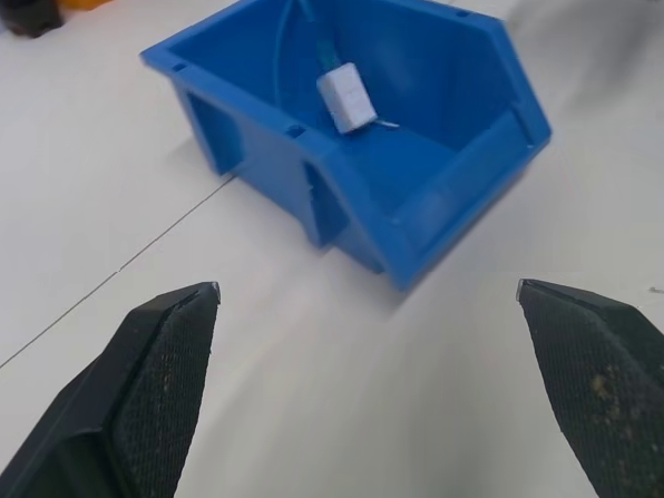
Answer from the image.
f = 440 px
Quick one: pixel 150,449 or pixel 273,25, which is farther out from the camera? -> Pixel 273,25
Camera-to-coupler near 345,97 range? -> ~274 mm
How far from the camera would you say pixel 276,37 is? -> ~279 mm
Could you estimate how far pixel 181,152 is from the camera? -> ~313 mm
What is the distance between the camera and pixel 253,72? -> ~280 mm
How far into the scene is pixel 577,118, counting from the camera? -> ~272 mm
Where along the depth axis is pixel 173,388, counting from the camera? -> ~74 mm
